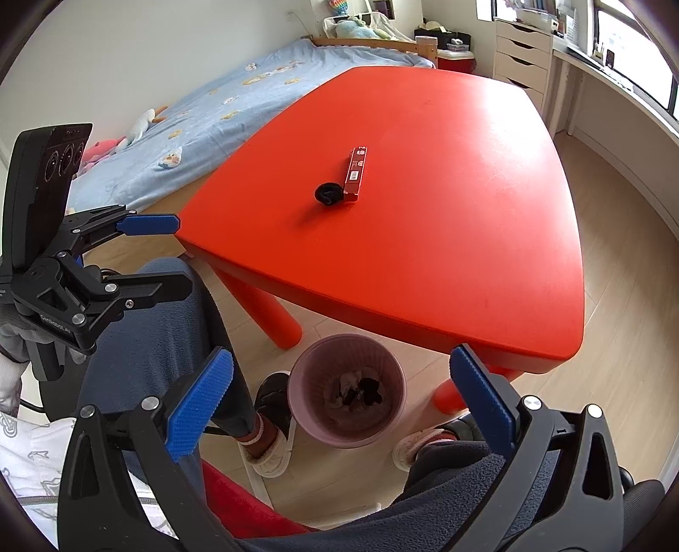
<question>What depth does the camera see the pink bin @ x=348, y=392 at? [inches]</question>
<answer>23.0</answer>
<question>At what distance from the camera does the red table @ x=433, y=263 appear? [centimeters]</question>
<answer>21.7</answer>
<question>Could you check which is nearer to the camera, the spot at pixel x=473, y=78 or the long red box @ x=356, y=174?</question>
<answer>long red box @ x=356, y=174</answer>
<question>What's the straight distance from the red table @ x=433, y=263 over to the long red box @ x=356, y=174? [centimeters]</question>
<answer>13.4</answer>
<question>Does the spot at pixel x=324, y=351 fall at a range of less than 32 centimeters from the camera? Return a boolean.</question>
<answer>False</answer>
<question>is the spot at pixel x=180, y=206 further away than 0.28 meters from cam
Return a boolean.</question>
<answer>True</answer>
